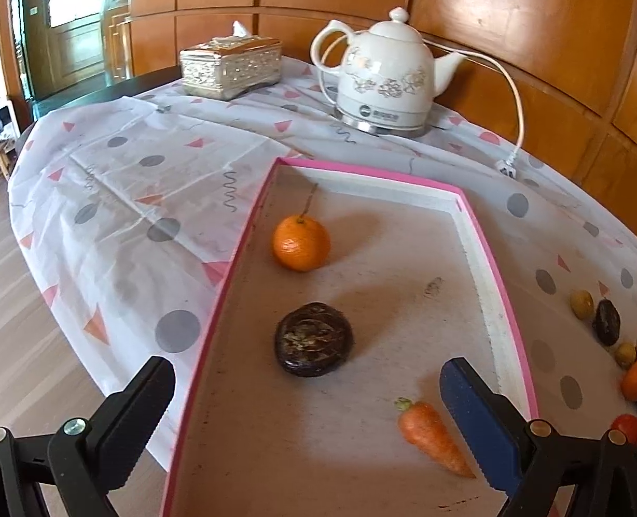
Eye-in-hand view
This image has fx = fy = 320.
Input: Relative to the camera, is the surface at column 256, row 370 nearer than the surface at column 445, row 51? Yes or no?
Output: yes
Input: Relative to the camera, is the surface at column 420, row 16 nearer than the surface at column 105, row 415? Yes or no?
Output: no
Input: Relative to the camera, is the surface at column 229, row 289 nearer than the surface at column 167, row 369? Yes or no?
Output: no
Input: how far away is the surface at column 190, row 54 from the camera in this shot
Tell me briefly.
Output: Close to 454 mm.
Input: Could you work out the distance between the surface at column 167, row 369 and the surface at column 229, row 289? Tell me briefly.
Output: Approximately 92 mm.
